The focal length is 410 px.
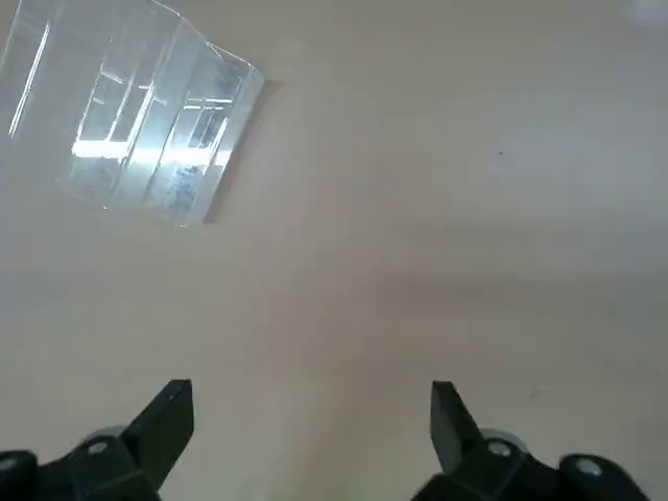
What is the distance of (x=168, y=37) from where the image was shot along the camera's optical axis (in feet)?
1.898

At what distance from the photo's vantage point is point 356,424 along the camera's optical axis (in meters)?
0.673

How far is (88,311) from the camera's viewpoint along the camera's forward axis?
650 millimetres

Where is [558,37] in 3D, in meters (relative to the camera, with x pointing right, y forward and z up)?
(0.319, 0.573, 0.314)

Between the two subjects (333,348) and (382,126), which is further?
(333,348)

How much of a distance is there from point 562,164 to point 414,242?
24.8 centimetres

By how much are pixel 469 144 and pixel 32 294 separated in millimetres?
725

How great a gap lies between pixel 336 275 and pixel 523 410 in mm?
383

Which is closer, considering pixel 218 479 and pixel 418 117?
pixel 418 117

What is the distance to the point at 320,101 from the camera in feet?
1.947

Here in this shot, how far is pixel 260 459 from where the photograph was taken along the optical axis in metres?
0.687

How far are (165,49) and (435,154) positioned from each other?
1.387 feet

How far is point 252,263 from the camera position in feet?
2.079

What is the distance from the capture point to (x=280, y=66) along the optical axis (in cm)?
58.6

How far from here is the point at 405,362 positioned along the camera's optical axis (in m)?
0.655

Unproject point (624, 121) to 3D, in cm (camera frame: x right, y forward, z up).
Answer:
(42.5, 59.1, 19.8)

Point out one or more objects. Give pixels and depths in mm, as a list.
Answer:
- holder (146, 136): 600 mm

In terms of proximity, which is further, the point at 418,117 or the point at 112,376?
the point at 112,376
